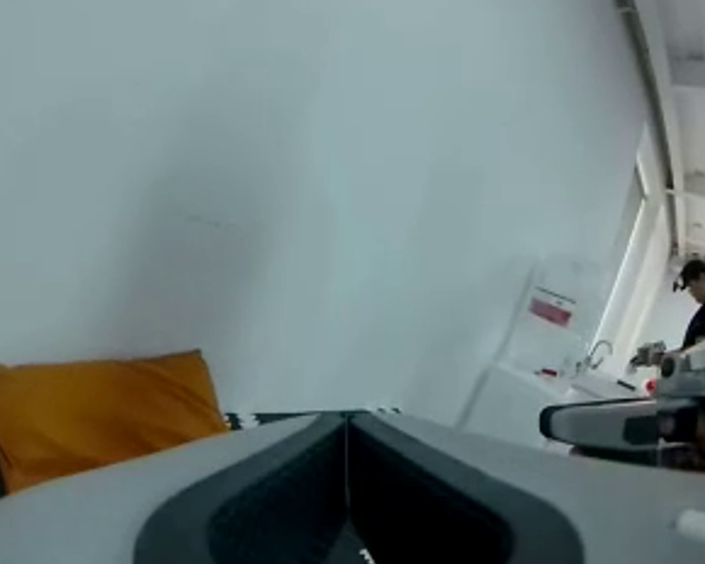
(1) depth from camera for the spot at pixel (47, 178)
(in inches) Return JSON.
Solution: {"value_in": 16.6}
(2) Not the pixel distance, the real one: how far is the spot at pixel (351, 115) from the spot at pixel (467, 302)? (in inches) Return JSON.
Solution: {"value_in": 28.8}
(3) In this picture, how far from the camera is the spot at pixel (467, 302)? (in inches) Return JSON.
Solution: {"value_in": 46.0}
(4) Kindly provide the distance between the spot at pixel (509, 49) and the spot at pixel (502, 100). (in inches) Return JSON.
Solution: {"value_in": 6.5}
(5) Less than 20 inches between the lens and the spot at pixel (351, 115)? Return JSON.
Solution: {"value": false}
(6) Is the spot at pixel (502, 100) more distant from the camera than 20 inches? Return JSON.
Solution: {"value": true}
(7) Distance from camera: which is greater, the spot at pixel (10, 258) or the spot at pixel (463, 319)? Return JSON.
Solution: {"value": "spot at pixel (463, 319)"}
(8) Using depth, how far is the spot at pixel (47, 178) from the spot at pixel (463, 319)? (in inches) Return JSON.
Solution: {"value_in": 44.7}
